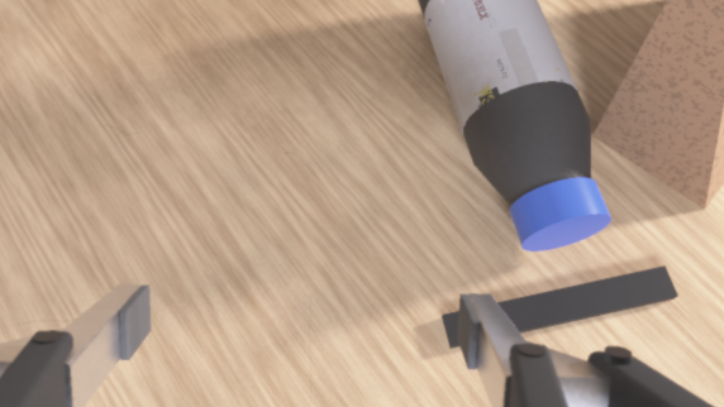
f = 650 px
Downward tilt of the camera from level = 67°
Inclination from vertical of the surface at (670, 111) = 0°
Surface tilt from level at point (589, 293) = 0°
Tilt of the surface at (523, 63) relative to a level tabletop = 1°
